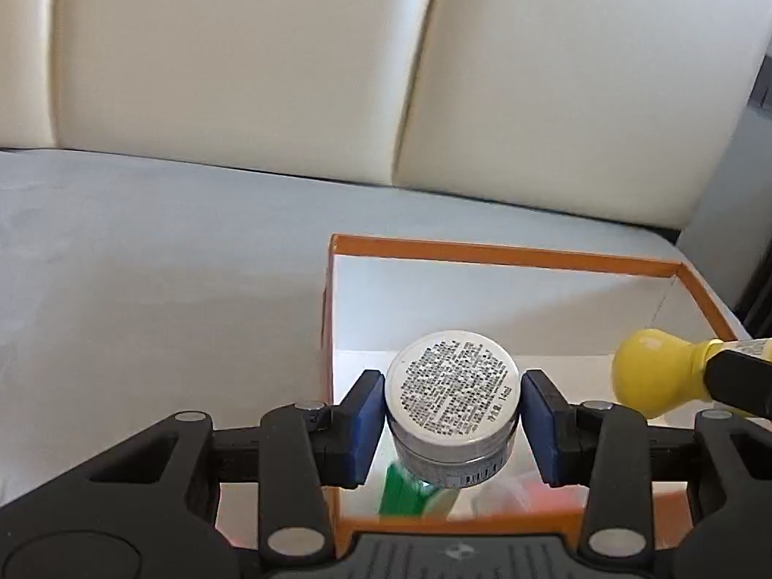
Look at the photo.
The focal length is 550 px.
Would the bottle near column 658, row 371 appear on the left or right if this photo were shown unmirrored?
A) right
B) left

A)

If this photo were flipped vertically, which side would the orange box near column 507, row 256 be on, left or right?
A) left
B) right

B)

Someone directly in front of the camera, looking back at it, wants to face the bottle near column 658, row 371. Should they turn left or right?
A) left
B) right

A)

